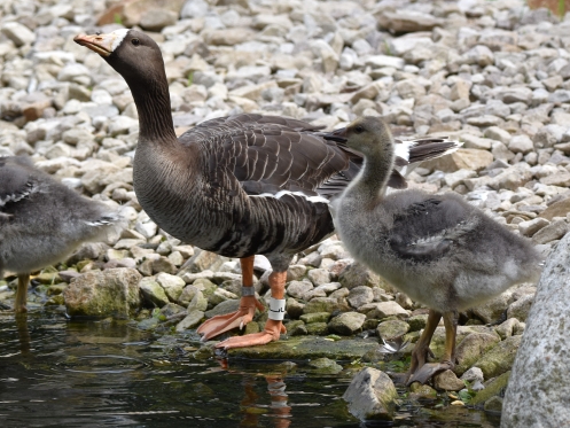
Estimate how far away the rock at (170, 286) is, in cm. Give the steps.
Edges: (157, 274), (176, 300)
Real size ≈ 23.8 cm
Size in pixels = √((176 - 157)² + (300 - 274)²) = 32 px
Focal length ≈ 2210 px
Distance = focal length · real size / size in pixels = 2210 · 23.8 / 32 = 1643.7 cm
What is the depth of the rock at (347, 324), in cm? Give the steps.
Edges: (327, 323), (364, 323)
Real size ≈ 23.7 cm
Size in pixels = 364 - 327 = 37 px
Distance = focal length · real size / size in pixels = 2210 · 23.7 / 37 = 1415.6 cm
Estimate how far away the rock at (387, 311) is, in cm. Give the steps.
Edges: (365, 313), (409, 311)
Real size ≈ 28.1 cm
Size in pixels = √((409 - 365)² + (313 - 311)²) = 44 px
Distance = focal length · real size / size in pixels = 2210 · 28.1 / 44 = 1411.4 cm
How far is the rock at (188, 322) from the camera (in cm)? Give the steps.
Edges: (179, 332), (201, 311)
Real size ≈ 20.6 cm
Size in pixels = √((201 - 179)² + (332 - 311)²) = 30 px
Distance = focal length · real size / size in pixels = 2210 · 20.6 / 30 = 1517.5 cm
